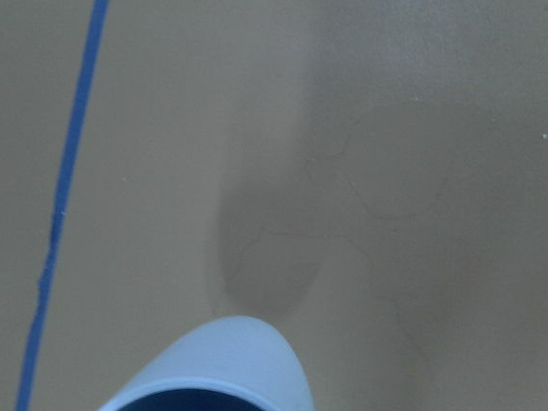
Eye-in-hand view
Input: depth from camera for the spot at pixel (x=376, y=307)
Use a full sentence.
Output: In camera coordinates, the spot at pixel (x=376, y=307) has a depth of 0.262 m.
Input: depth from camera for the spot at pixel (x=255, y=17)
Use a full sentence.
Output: In camera coordinates, the spot at pixel (x=255, y=17) has a depth of 0.271 m.
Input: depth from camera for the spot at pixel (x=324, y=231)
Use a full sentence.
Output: In camera coordinates, the spot at pixel (x=324, y=231) has a depth of 0.267 m.
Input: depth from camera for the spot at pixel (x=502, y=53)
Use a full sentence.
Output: In camera coordinates, the spot at pixel (x=502, y=53) has a depth of 0.248 m.
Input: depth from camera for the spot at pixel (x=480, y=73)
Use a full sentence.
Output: In camera coordinates, the spot at pixel (x=480, y=73) has a depth of 0.250 m.
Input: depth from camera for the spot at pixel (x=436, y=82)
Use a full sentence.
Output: In camera coordinates, the spot at pixel (x=436, y=82) has a depth of 0.254 m.
